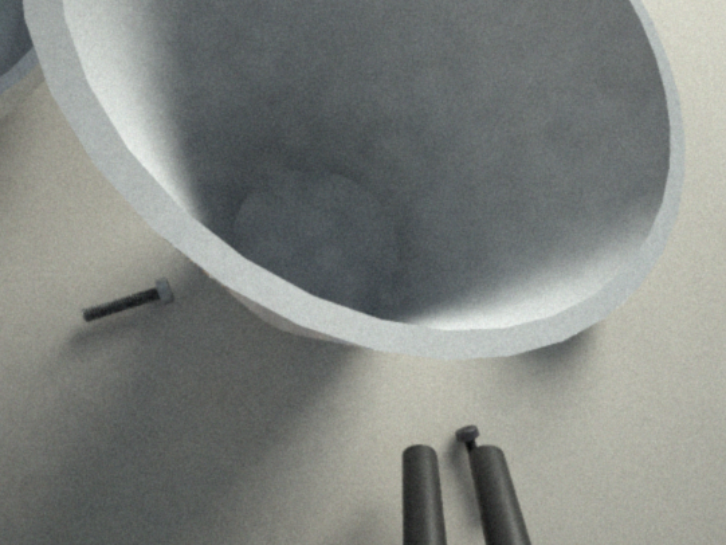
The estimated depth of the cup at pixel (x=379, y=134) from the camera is 122 mm.
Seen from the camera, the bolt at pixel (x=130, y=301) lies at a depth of 113 mm.
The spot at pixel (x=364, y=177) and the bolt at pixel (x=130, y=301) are 80 mm apart.
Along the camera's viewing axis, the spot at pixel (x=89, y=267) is 117 mm out.
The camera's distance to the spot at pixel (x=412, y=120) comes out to 112 mm.
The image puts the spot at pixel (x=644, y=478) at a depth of 148 mm.
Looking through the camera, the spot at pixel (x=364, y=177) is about 140 mm away.
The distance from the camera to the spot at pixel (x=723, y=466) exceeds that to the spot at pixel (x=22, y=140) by 38 mm.
